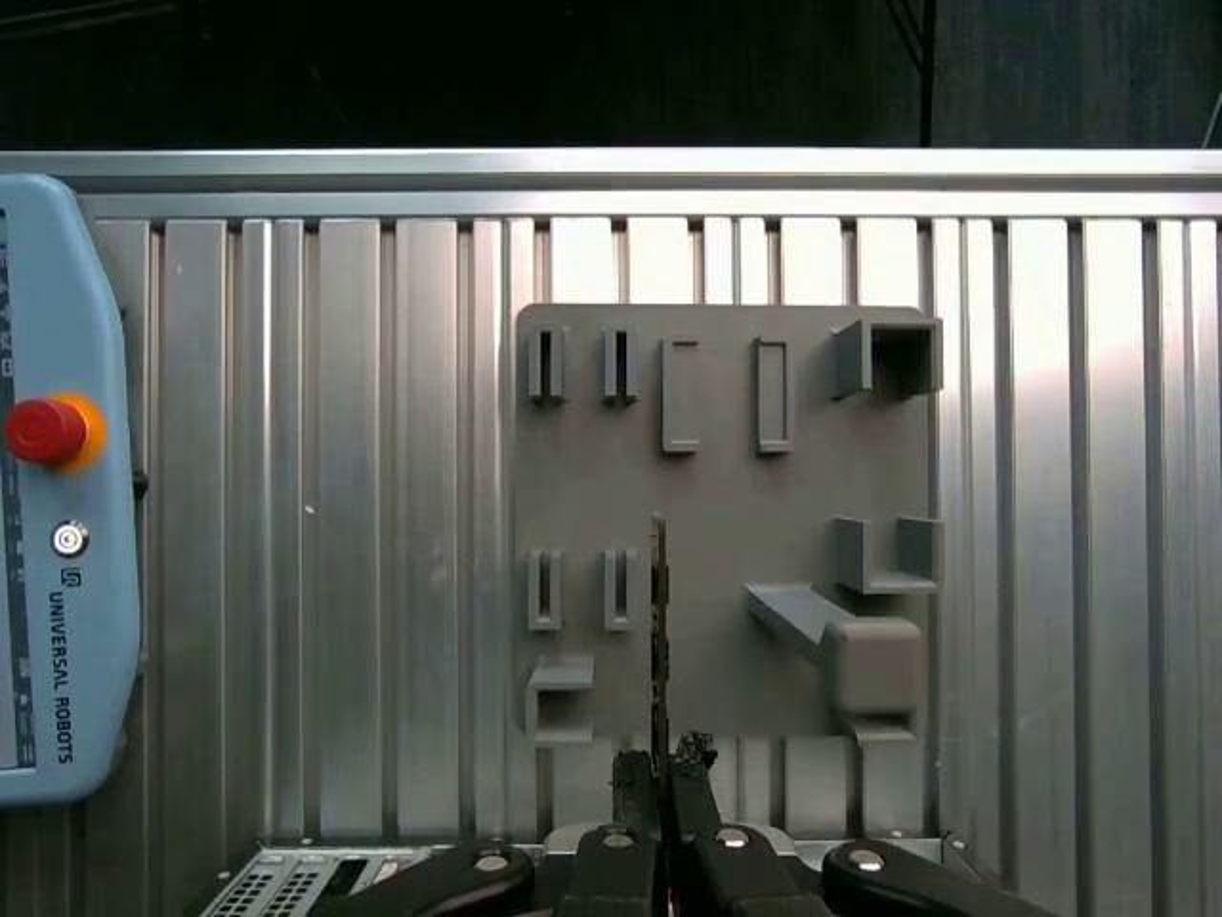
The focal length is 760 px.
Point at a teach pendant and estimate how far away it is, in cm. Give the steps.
Pixel: (60, 480)
Edge pixels: (70, 190), (70, 801)
Apparent size = 801 − 190 = 611 px
Physical size ≈ 28.5 cm
Depth = focal length × physical size ÷ apparent size = 760 × 28.5 ÷ 611 = 35.5 cm
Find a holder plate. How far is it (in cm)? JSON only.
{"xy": [726, 383], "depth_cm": 38.0}
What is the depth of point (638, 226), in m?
0.39
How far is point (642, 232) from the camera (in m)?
0.39
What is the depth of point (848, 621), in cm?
24.8
